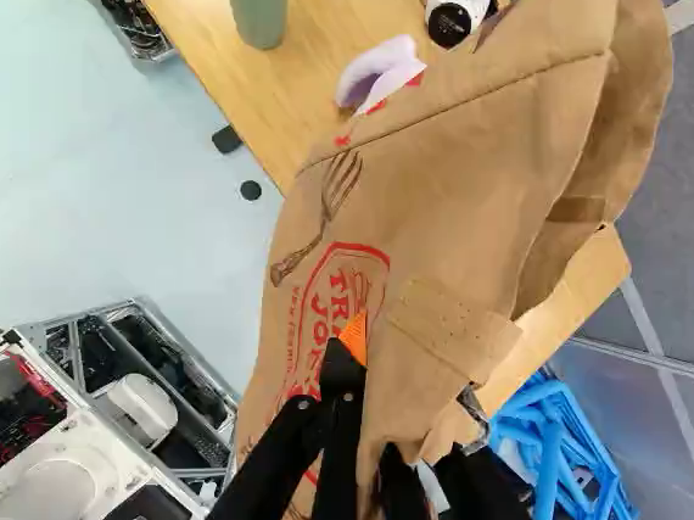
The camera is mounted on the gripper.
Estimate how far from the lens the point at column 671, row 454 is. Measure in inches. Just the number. 37.5
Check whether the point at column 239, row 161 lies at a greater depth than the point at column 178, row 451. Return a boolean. true
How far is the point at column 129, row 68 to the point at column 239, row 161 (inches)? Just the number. 17.1
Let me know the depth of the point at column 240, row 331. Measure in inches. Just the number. 44.5
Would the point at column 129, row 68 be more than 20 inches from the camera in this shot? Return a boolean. true
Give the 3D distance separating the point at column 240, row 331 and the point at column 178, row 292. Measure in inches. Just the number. 10.0
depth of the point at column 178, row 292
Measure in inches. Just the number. 42.7
